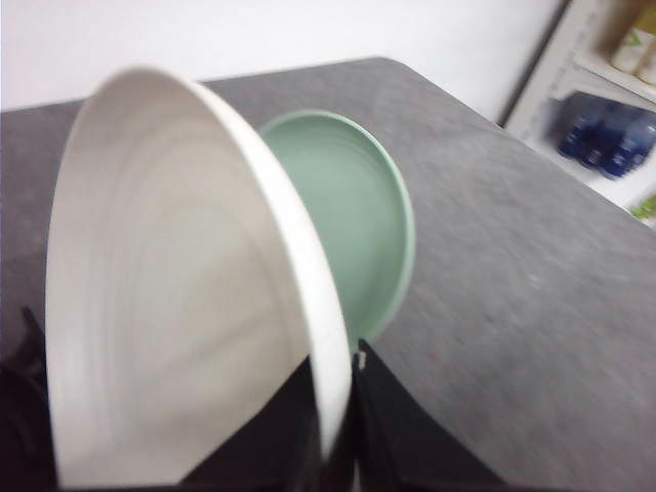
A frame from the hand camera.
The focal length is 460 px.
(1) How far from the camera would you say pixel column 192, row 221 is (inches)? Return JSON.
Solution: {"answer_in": 7}
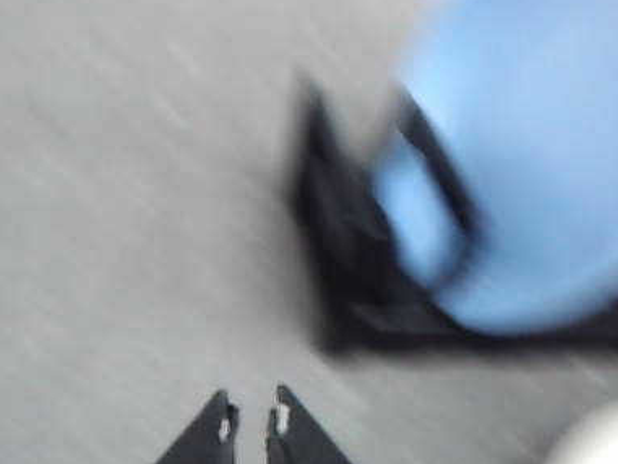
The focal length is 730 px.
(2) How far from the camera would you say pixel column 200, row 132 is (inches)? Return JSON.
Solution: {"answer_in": 19}
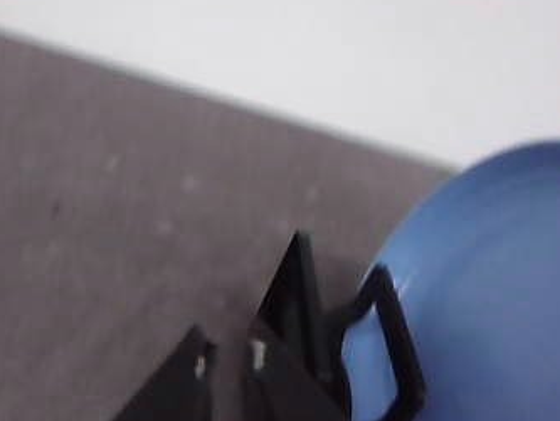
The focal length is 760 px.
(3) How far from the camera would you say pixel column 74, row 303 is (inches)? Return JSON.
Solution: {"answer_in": 18}
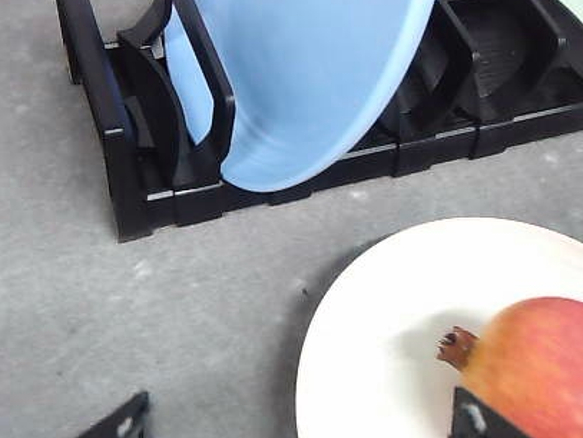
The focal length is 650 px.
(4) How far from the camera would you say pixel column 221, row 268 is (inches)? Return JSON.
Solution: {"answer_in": 13}
